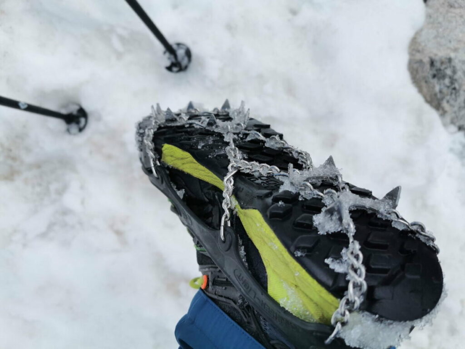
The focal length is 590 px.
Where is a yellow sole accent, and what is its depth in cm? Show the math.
Location: (270, 252)
Edge pixels: (167, 143), (328, 322)
Size in the image = sqrt((328 - 167)^2 + (322 - 143)^2) = 241 px
Real size ≈ 20.5 cm
Distance from the camera = focal length * real size / size in the image = 590 * 20.5 / 241 = 50.2 cm
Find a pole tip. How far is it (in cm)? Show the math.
Location: (179, 58)
Edge pixels: (174, 72), (184, 44)
Size in the image = sqrt((184 - 174)^2 + (72 - 44)^2) = 30 px
Real size ≈ 4.8 cm
Distance from the camera = focal length * real size / size in the image = 590 * 4.8 / 30 = 94.4 cm
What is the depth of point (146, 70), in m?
0.963
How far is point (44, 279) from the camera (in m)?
0.925
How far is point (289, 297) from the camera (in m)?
0.492
